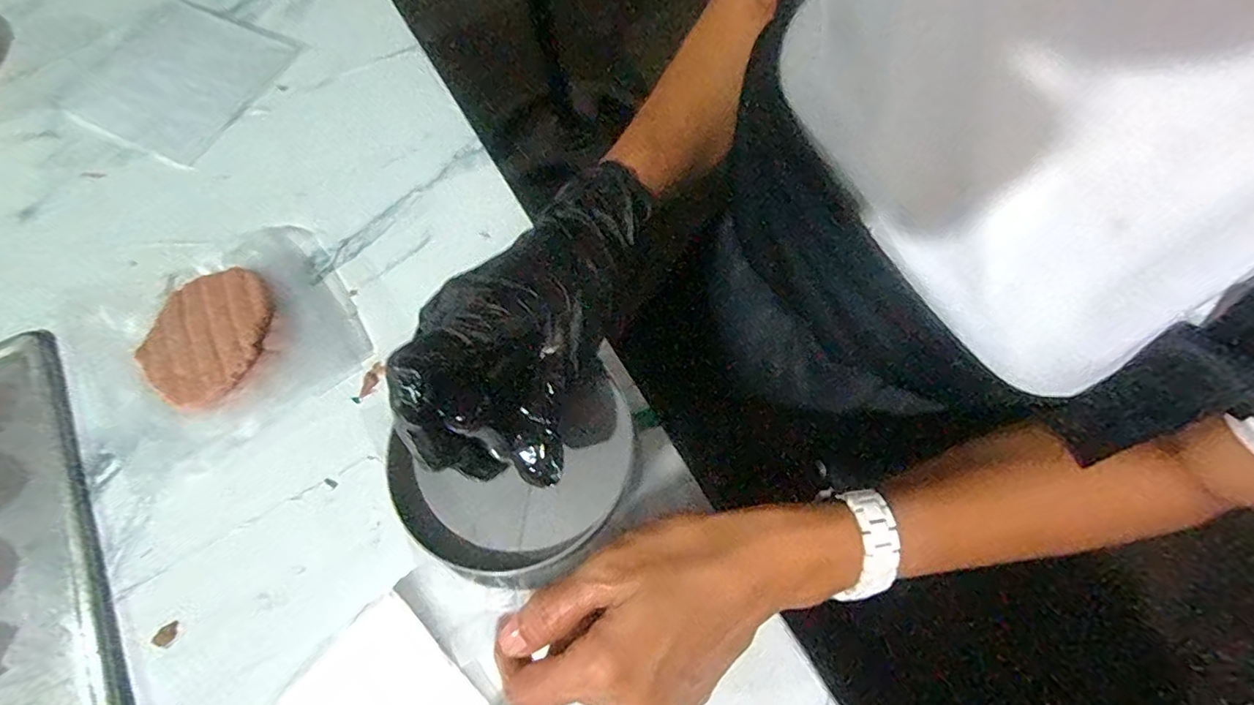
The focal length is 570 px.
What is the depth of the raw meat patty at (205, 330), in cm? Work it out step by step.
Opposite edges: (249, 269), (167, 402)
True size ≈ 9.0 cm
Apparent size = sqrt((249 - 167)^2 + (402 - 269)^2) = 156 px
Distance from the camera = focal length * true size / apparent size = 570 * 9.0 / 156 = 32.9 cm
